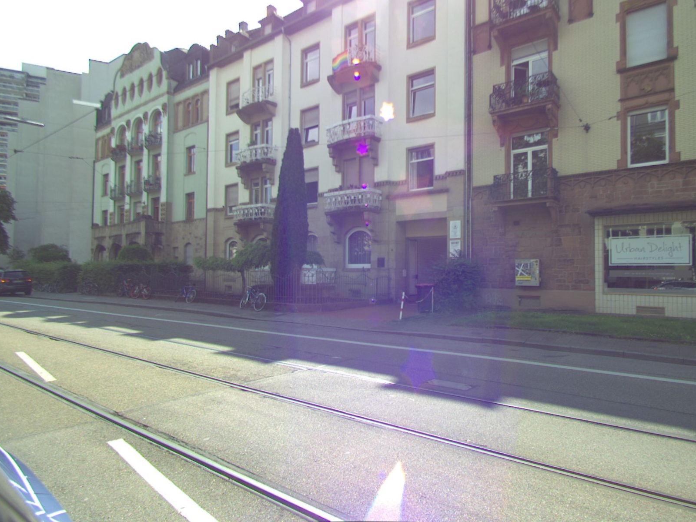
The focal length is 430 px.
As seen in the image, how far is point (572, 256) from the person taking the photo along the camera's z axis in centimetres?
1592

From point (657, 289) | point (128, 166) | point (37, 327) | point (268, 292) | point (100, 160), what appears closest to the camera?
point (37, 327)

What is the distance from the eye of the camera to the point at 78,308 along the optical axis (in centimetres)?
1997

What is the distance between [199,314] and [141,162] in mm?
25775

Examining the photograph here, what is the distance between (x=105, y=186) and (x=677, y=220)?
45.6m

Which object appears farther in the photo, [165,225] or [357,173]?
[165,225]

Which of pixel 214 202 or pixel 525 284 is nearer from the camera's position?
pixel 525 284

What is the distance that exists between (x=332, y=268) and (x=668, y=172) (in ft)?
49.3

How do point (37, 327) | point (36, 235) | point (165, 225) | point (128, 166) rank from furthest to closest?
1. point (36, 235)
2. point (128, 166)
3. point (165, 225)
4. point (37, 327)

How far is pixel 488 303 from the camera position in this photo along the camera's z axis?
17.9 m

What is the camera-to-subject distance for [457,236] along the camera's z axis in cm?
1867

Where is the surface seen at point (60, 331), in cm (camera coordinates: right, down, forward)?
(-735, 176, 1143)

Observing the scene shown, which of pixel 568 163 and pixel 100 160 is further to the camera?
pixel 100 160

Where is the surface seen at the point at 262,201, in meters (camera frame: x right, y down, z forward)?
(-5.33, -3.62, 27.23)

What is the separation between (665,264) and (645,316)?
2793 millimetres

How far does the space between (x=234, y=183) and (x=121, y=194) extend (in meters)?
15.6

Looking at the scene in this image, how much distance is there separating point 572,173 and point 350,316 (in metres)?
9.80

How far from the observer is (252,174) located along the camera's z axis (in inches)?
1092

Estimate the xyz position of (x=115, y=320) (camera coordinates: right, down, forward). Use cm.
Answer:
(-764, 190, 1465)

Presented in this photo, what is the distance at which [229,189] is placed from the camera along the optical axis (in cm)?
3032

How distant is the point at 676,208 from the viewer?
1354 cm

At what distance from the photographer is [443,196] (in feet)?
62.9

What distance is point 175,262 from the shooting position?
96.0 feet
